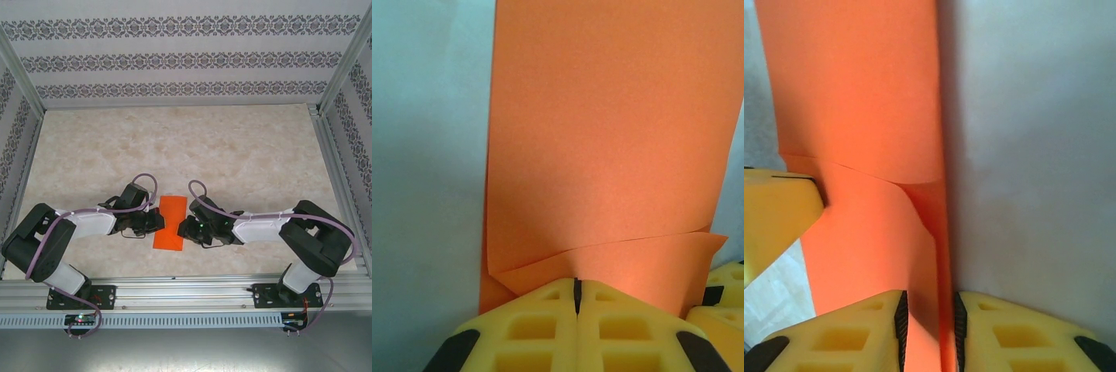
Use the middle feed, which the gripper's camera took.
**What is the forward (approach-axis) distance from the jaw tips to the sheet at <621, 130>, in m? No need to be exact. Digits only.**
0.02

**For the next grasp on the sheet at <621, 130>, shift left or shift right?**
right

